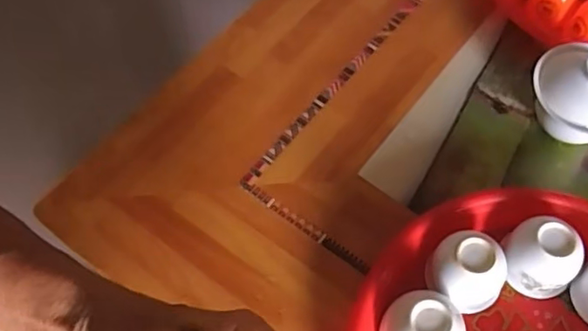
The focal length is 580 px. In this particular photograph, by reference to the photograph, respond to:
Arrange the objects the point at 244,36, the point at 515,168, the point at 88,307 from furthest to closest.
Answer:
the point at 244,36 → the point at 515,168 → the point at 88,307

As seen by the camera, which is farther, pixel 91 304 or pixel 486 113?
pixel 486 113

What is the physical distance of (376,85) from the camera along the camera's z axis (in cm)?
50.5

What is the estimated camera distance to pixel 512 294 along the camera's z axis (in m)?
0.41

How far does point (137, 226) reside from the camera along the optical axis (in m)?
0.44

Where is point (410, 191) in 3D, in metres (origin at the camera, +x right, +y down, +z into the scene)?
(0.092, 0.021, 0.452)

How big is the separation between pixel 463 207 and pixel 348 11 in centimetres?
23.0

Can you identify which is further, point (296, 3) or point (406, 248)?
point (296, 3)

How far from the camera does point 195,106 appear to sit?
0.50 metres

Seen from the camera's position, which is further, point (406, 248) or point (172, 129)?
point (172, 129)

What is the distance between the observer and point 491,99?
0.49m

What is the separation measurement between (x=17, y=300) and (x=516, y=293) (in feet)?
1.05

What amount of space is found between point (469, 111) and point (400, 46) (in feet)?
0.30

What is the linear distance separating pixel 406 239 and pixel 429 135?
11.0 cm

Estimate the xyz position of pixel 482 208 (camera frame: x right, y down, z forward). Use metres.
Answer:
(0.138, 0.031, 0.414)

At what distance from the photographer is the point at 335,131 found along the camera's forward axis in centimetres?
47.9

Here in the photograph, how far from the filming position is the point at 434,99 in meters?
0.49

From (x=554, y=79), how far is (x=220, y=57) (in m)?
0.28

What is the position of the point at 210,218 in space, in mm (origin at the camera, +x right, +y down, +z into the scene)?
(-63, 40, 442)

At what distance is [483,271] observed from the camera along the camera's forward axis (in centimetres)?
37.0

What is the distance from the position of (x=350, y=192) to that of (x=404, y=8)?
0.663 feet

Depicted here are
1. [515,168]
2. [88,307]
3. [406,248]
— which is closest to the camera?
[88,307]

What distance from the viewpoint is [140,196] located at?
45.3 centimetres
